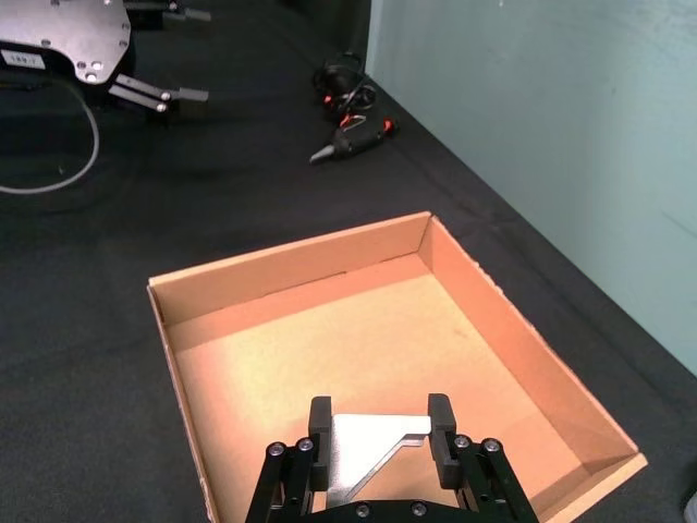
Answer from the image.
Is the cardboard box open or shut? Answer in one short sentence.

The cardboard box is open.

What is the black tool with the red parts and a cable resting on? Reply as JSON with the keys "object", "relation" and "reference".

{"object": "black tool with red parts", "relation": "on", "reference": "black cloth"}

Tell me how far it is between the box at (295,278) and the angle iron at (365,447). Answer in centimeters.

A straight line from the box at (295,278) to the angle iron at (365,447) would be 16.8 cm long.

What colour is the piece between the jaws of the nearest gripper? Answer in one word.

Silver

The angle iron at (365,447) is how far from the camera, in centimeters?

From the viewpoint of this photo, the angle iron at (365,447) is 14.4 cm away.

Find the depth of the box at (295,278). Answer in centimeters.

Relative to the camera, the box at (295,278) sits at a depth of 29.9 cm.

